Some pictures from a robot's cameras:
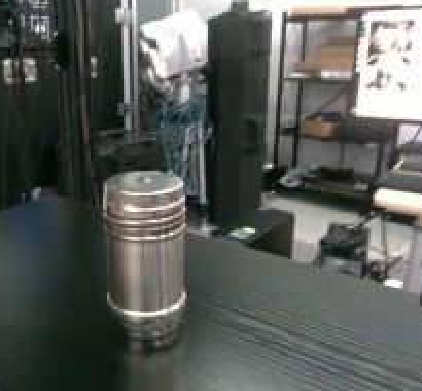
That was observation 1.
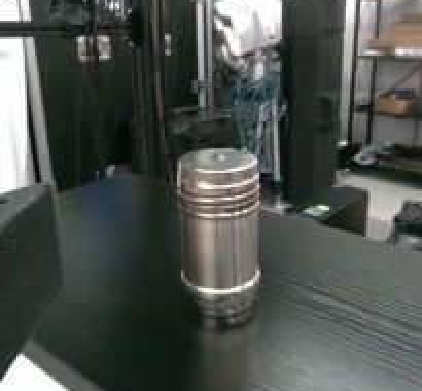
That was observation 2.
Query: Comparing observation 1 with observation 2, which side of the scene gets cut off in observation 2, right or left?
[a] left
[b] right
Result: [b]
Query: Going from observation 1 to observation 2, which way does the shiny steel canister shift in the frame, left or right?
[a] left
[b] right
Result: [b]
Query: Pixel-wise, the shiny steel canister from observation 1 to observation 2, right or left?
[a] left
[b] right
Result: [b]
